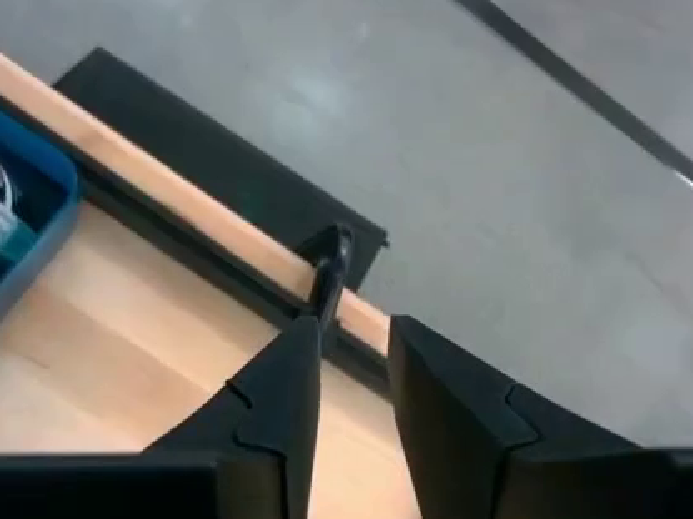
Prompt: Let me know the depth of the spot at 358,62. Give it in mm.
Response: 1323 mm.

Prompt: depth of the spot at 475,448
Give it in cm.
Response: 7 cm.

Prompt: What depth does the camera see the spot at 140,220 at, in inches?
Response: 12 in.

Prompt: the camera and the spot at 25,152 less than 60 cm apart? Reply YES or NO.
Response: YES.

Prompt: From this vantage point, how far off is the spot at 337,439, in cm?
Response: 33 cm.

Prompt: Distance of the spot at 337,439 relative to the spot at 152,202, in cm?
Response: 18 cm.

